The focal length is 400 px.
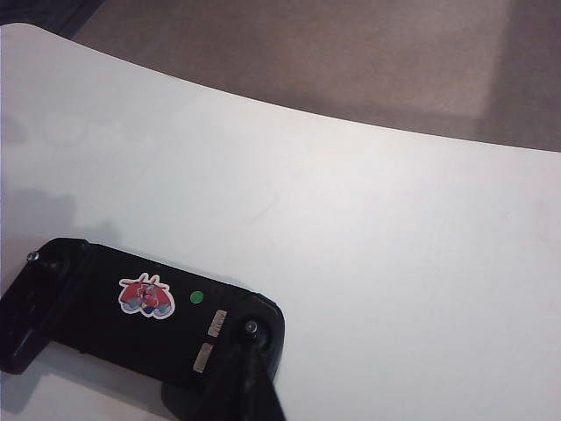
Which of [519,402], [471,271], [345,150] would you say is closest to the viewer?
[519,402]

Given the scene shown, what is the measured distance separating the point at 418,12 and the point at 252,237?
1608mm

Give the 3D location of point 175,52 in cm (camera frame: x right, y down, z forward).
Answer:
(-44.0, -62.9, 160.4)

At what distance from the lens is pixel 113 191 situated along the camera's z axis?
1.273 feet

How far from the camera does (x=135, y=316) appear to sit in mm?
303

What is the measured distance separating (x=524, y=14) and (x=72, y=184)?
1.83m

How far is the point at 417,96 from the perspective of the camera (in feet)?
4.73

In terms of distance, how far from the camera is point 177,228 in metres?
0.37

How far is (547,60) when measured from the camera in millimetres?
1478

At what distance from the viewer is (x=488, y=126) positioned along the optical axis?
4.484 ft

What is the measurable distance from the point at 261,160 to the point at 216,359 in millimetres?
193

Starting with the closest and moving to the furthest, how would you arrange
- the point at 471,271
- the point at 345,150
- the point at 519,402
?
the point at 519,402 < the point at 471,271 < the point at 345,150

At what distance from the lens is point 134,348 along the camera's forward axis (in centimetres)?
29.1

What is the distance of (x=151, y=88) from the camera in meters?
0.44

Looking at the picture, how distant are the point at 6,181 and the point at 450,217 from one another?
16.92 inches

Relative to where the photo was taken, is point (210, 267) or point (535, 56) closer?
point (210, 267)

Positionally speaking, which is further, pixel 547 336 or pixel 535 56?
pixel 535 56

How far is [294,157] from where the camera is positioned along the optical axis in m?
0.39

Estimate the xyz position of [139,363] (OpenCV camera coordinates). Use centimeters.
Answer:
(-10.4, 11.0, 28.6)

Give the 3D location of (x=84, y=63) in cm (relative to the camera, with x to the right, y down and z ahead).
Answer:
(-23.2, -16.8, 46.3)

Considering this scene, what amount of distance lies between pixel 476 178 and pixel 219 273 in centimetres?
25.1

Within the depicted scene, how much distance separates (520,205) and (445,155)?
0.08 m

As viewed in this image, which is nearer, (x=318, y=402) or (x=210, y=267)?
(x=318, y=402)
